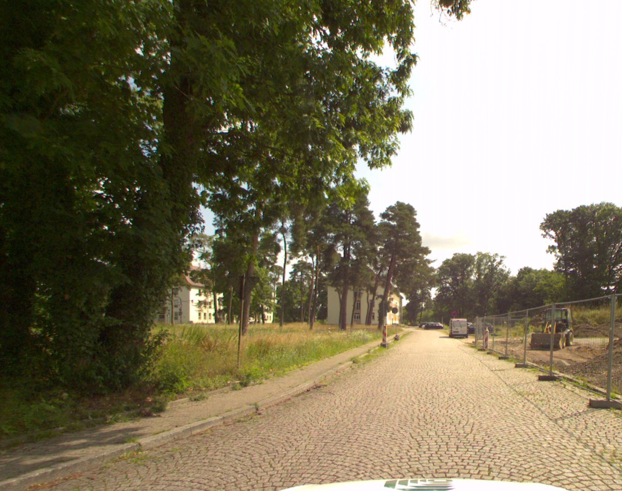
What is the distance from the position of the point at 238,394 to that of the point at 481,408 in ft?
16.5

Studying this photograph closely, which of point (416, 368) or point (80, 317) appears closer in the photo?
point (80, 317)

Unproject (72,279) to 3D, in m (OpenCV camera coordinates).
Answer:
(-3.69, 0.63, 7.93)

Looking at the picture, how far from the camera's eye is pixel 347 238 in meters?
55.4

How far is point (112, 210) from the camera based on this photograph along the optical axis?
785cm

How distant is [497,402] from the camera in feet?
22.2

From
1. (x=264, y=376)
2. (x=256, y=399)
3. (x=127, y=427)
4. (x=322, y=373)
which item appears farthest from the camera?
(x=322, y=373)

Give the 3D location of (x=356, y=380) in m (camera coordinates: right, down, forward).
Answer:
(1.21, 3.53, 10.91)

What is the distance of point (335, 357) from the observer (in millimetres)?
17876

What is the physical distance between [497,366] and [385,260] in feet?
186

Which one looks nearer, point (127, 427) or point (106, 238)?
point (127, 427)

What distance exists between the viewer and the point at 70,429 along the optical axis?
6437mm

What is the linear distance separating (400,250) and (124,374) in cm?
5515

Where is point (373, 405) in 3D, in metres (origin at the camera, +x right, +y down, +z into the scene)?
(1.12, 2.84, 7.25)

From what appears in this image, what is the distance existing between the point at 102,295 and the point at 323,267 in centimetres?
4794

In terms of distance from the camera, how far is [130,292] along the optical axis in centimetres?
875

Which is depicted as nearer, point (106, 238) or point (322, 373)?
point (106, 238)

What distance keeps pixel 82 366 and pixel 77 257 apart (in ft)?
6.26

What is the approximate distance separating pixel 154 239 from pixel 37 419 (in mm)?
2916

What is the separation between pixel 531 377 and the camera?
390 inches

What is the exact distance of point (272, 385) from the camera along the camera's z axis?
10.2m

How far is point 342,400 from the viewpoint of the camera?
7927 mm

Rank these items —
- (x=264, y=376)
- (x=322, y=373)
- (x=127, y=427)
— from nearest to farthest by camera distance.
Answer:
(x=127, y=427), (x=264, y=376), (x=322, y=373)
